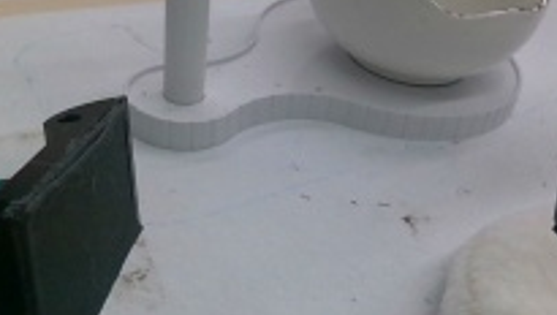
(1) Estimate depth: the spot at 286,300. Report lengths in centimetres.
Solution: 21.9 cm
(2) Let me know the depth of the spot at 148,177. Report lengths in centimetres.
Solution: 26.2 cm
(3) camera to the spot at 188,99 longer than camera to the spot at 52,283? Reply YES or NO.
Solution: YES
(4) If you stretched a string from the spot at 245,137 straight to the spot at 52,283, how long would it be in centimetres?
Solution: 22.3 cm
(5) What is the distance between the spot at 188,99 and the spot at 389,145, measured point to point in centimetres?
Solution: 10.5 cm
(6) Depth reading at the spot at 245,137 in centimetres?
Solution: 29.6 cm
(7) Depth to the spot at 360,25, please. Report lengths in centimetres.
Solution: 30.3 cm
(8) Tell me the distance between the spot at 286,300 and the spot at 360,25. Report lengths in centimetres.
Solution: 15.2 cm
